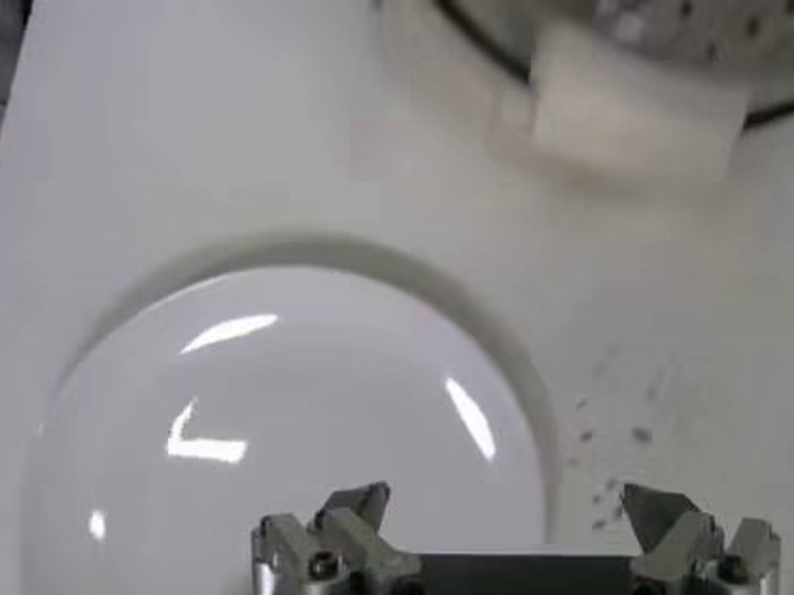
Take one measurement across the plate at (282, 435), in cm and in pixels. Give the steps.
Real size ≈ 29.5 cm
Opposite edges: (24, 545), (492, 366)
Size in pixels = √((492 - 24)² + (545 - 366)²) = 501 px
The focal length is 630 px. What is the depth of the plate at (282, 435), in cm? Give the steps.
Depth = focal length × real size / size in pixels = 630 × 29.5 / 501 = 37.1 cm
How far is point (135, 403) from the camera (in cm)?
37.4
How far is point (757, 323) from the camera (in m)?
0.47
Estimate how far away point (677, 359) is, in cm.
45.6
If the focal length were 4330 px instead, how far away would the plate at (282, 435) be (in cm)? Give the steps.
Depth = focal length × real size / size in pixels = 4330 × 29.5 / 501 = 255.0 cm
